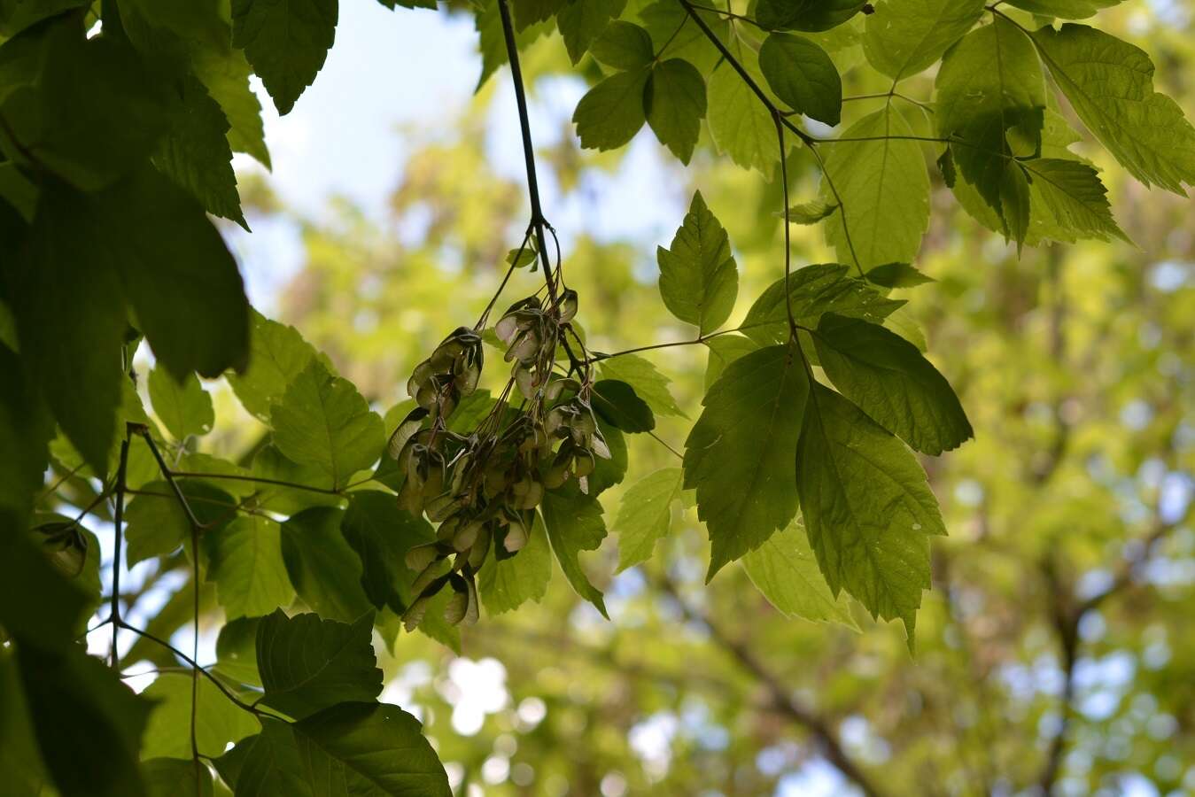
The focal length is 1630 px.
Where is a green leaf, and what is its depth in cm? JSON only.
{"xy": [865, 509], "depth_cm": 52.6}
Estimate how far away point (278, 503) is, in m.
0.616
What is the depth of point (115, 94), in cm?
40.7
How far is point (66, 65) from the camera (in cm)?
40.7
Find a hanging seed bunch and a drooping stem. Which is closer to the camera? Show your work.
Hanging seed bunch: at (493, 451), depth ≈ 50.7 cm
Drooping stem: at (117, 553), depth ≈ 57.5 cm
Comparison: 50.7 < 57.5
Answer: hanging seed bunch
